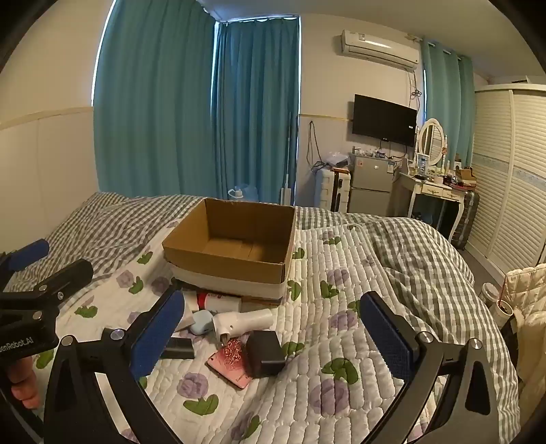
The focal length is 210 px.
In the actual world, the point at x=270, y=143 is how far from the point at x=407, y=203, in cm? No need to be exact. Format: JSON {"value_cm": 163}
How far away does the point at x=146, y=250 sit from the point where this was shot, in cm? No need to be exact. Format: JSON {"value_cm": 44}
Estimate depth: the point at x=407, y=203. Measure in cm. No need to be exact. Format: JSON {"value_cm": 187}
